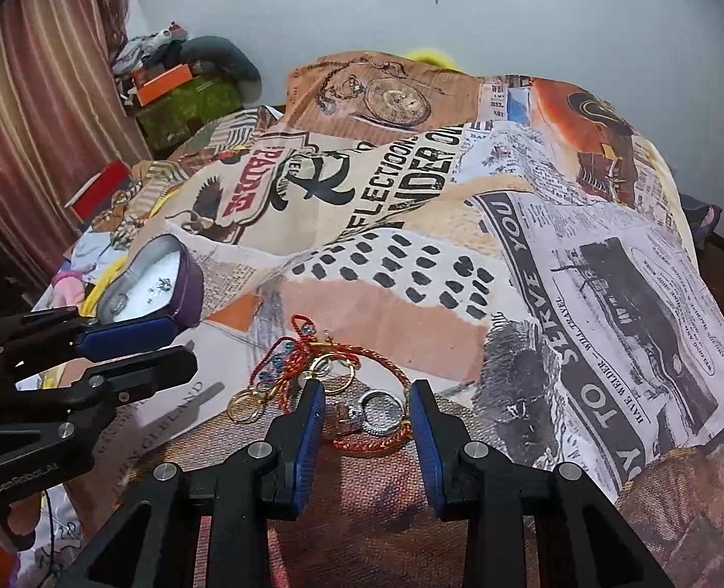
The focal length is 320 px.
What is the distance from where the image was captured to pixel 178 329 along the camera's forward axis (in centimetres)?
20.0

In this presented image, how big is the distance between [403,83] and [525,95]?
270mm

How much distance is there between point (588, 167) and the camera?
14.28 inches

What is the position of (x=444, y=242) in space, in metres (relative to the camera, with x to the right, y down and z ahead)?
(0.050, -0.032, 0.187)

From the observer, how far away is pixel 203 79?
117.0cm

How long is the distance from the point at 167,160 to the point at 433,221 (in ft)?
3.403

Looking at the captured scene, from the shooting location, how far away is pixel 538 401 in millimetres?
127

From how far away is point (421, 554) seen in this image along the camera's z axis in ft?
0.253

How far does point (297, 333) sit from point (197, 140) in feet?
3.764

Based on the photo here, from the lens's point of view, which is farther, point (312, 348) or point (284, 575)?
point (312, 348)

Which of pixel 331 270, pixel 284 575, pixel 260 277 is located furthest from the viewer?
pixel 260 277

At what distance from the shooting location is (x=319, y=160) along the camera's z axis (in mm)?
334

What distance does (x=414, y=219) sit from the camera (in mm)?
202

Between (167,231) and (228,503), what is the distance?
1.027 feet

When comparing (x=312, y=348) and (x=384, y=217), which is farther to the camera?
(x=384, y=217)

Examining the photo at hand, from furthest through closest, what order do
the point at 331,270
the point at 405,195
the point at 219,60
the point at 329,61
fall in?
the point at 219,60 → the point at 329,61 → the point at 405,195 → the point at 331,270

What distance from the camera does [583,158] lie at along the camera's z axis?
38.5 centimetres

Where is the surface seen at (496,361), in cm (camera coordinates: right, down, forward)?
(6.3, 3.1, 13.6)

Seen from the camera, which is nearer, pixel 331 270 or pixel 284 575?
pixel 284 575

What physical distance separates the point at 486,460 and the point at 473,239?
14.4cm

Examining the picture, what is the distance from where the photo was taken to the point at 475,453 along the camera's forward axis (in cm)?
7.3

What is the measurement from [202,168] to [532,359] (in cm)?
40.5

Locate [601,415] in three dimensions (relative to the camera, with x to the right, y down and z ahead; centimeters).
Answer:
(11.7, 5.7, 11.4)
